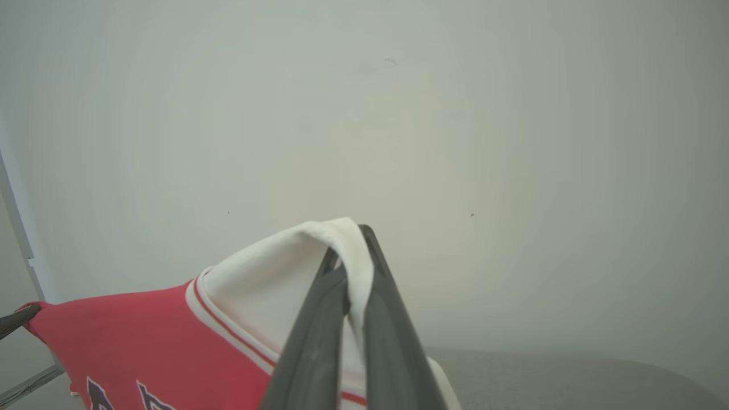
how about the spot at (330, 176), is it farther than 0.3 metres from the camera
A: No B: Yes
B
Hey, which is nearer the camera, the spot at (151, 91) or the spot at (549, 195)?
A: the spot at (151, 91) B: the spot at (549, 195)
B
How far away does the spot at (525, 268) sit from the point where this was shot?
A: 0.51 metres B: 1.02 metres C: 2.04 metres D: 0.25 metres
A
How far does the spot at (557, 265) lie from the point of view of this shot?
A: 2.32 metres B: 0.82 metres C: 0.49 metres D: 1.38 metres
C
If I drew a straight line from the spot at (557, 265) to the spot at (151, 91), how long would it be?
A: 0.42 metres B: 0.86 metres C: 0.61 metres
B
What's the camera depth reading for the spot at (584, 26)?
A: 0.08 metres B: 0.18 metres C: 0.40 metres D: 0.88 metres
C
